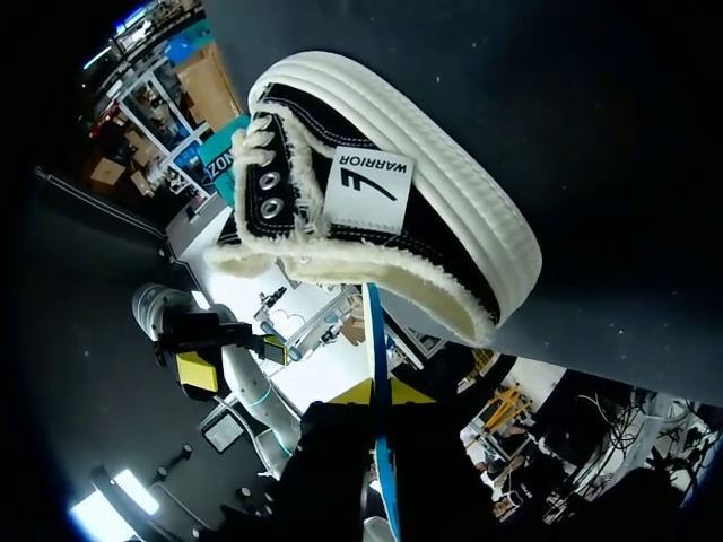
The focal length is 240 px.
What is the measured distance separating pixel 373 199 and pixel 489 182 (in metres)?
0.056

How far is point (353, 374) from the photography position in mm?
2905

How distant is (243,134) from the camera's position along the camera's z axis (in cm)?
12.2

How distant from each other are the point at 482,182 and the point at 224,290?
3.305m

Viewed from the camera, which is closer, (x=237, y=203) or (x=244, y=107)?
(x=237, y=203)

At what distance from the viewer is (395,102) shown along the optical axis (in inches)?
3.71

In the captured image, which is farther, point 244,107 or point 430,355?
point 430,355

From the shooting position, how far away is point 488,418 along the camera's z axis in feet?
8.252

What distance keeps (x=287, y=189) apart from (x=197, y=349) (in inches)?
9.25

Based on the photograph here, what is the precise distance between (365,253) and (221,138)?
21.28 inches

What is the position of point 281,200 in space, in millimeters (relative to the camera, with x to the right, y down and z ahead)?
(-44, -40, 99)

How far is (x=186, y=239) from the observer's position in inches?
99.16

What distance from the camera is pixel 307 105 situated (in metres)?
0.100

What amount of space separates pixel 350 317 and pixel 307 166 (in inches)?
63.80

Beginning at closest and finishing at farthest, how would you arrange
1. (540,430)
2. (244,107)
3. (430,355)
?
(244,107), (540,430), (430,355)

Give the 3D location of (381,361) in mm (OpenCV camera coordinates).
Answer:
(2, 35, 108)

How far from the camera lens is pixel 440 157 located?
9.5 cm

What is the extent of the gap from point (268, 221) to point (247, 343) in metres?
0.241

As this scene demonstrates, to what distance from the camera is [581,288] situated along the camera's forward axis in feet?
0.284

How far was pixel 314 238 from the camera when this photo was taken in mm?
92

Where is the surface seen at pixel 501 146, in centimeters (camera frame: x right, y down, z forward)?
(5.3, -6.0, 7.8)

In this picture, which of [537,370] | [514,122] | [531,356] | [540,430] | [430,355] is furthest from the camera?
[537,370]

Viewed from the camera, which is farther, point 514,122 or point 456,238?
point 456,238
